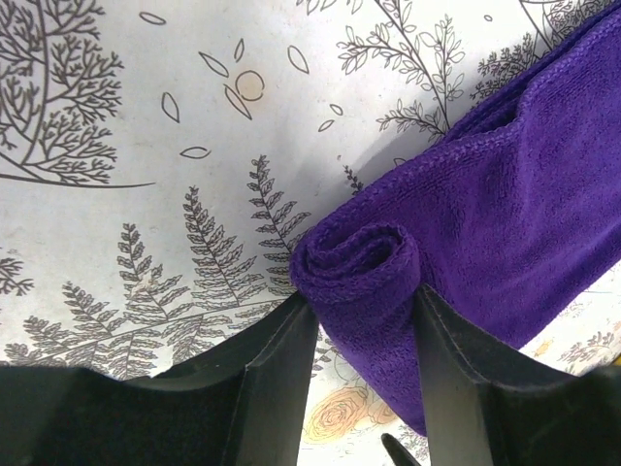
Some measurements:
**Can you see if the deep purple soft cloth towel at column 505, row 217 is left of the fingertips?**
nope

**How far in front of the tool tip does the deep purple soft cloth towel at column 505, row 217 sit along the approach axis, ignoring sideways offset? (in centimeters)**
3.6

